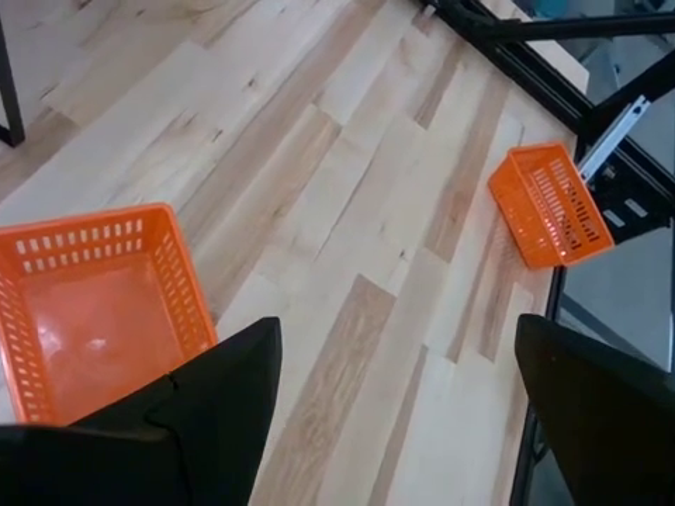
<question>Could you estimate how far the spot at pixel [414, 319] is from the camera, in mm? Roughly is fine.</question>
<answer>around 464 mm</answer>
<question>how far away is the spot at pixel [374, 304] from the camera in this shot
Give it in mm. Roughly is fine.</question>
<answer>around 450 mm</answer>
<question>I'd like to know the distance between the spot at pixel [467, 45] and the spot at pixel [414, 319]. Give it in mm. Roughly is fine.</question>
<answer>around 465 mm</answer>
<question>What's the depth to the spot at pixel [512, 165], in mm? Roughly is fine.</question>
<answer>around 554 mm</answer>
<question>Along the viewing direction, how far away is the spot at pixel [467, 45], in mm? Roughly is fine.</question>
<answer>around 692 mm</answer>
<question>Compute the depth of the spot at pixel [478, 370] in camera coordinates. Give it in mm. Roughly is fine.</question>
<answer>around 476 mm</answer>
